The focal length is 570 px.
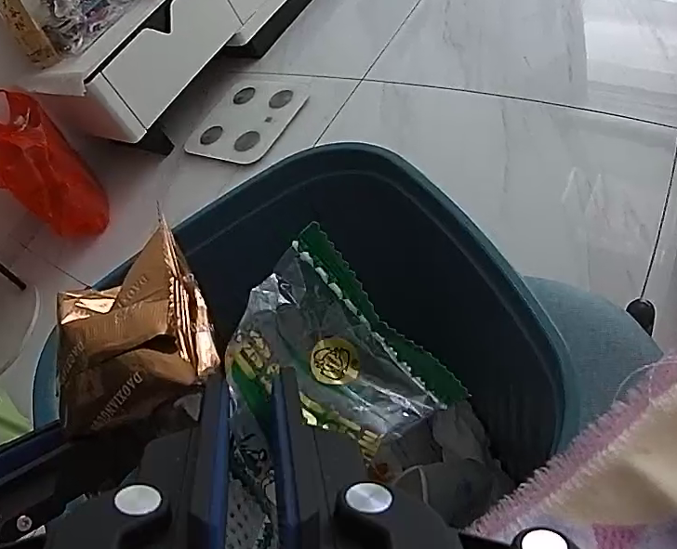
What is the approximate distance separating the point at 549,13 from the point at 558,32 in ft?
0.311

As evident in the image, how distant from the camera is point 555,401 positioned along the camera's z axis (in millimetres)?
175

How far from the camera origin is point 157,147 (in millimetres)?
1498

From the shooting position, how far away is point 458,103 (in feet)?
4.037

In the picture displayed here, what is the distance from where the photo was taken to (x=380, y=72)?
1.386 metres

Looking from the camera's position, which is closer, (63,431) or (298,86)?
(63,431)

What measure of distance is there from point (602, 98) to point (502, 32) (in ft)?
1.176

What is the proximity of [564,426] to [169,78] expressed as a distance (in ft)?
4.794

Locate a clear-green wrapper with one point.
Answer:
(335, 371)

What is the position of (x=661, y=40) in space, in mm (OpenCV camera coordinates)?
(801, -539, 1136)

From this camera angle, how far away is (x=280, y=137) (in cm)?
136.4

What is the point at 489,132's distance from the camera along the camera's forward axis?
1.153 m

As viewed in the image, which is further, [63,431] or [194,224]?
[194,224]

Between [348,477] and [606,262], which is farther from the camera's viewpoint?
[606,262]

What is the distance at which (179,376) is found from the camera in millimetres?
141

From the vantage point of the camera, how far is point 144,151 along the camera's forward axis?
155.7 cm

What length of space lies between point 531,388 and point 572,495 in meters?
0.098

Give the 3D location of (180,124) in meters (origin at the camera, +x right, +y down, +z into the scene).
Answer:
(-0.445, -0.430, 1.557)
